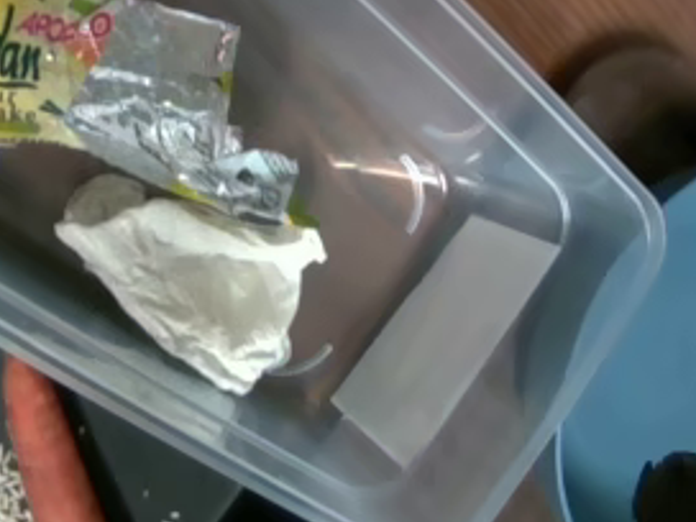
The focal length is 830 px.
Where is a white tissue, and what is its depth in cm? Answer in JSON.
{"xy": [200, 269], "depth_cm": 26.3}
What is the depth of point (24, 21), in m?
0.231
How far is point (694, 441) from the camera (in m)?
0.402
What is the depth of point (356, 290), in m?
0.329
